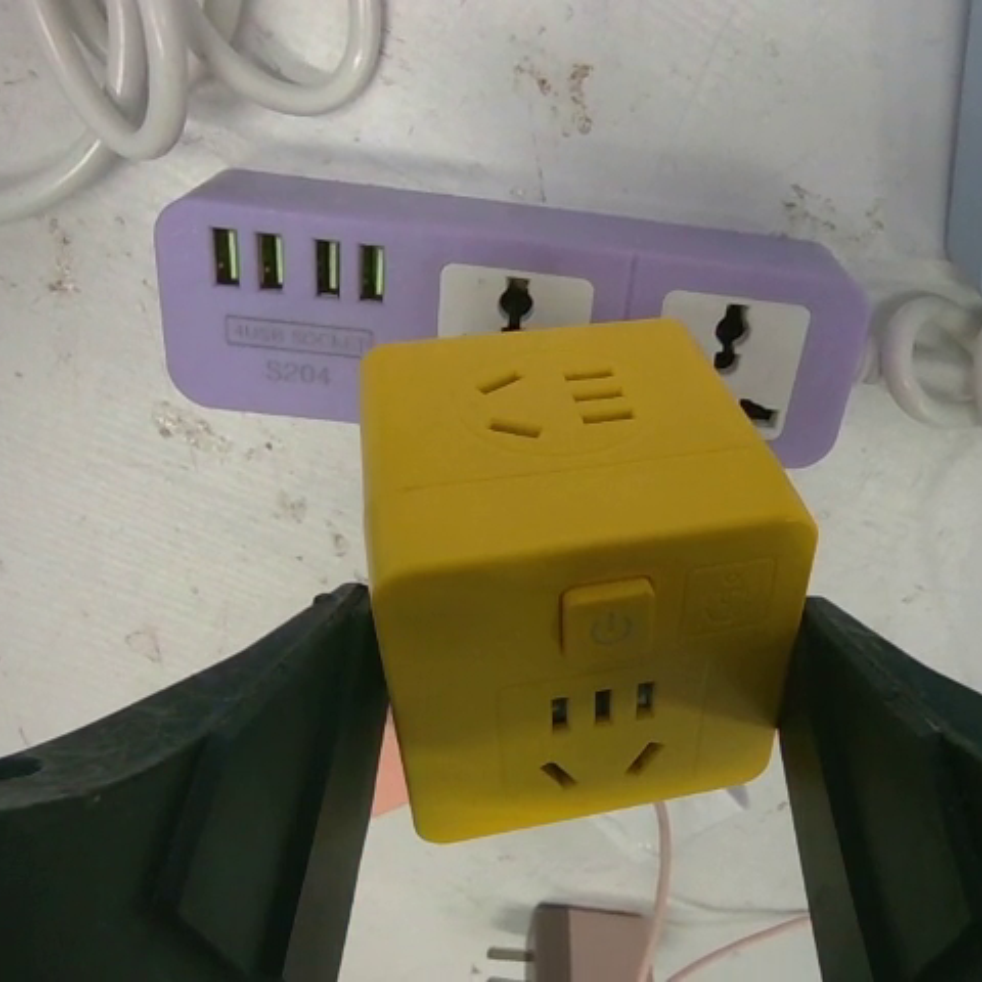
<question>The yellow cube socket near 590,530: how wide? Round it. Reply in plain English.</question>
<answer>I'd put it at 6 centimetres.</answer>
<question>Of the purple power strip and the yellow cube socket near 590,530, which sits deeper in the scene? Reply in plain English.</question>
<answer>That would be the purple power strip.</answer>
<question>distance the yellow cube socket near 590,530 and the purple power strip near 271,338
Round it. Reply in plain English.</question>
<answer>Roughly 12 centimetres in a straight line.</answer>
